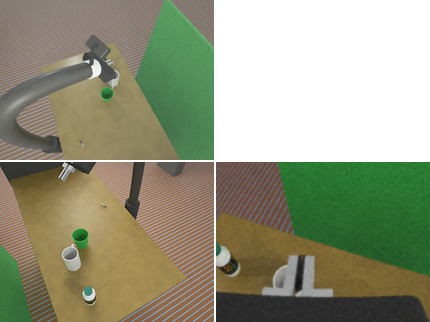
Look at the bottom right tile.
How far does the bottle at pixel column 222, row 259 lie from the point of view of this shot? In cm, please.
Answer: approximately 49.2 centimetres
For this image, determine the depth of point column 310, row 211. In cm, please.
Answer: approximately 118.3 centimetres
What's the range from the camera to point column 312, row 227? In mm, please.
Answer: approximately 1320 millimetres
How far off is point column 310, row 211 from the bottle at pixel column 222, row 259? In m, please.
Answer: approximately 0.734 metres
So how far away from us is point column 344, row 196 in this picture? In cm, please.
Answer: approximately 98.1 centimetres
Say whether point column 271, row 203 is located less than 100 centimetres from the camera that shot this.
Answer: no
